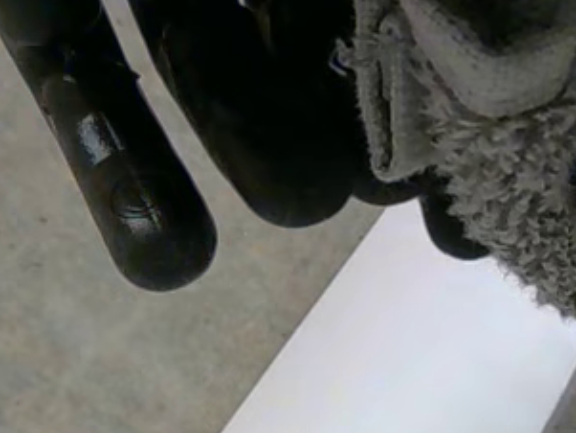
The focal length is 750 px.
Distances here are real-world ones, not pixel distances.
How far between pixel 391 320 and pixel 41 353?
0.962 feet

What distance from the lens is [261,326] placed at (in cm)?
65.9

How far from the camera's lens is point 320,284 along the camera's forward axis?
0.663 m

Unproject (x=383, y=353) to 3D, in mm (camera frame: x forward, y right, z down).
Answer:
(496, 64, 92)

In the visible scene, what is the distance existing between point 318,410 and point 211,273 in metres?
0.174

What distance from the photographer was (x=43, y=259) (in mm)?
617

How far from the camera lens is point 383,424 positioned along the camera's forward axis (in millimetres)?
439

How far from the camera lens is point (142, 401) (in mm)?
647

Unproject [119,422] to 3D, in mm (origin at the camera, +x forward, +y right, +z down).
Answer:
(645, -141, 175)

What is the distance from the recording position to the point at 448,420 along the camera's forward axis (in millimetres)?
384

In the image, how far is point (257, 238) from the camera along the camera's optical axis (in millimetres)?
649

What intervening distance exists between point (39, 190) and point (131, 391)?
0.180 m

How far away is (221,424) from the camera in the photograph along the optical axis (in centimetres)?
66.1

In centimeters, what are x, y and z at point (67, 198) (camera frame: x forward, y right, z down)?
(61.5, -16.9, -1.3)

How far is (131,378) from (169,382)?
0.031 meters

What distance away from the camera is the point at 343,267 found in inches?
26.16
